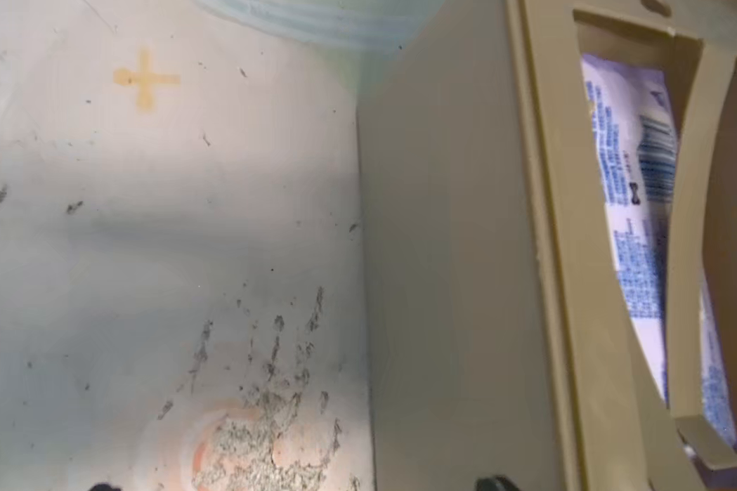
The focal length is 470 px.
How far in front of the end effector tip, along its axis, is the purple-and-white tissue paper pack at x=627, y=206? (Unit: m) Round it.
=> The fingertips would draw even with the purple-and-white tissue paper pack at x=627, y=206 after a forward move of 0.07 metres.
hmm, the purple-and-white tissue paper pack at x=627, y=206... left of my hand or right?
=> With the gripper as reference, the purple-and-white tissue paper pack at x=627, y=206 sits to the right.
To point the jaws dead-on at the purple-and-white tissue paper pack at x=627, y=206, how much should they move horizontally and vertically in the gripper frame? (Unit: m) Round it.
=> The in-plane displacement from the gripper axis to the purple-and-white tissue paper pack at x=627, y=206 amounts to 0.10 metres to the right and 0.03 metres up.
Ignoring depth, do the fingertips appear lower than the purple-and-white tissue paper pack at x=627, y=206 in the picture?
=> Yes.
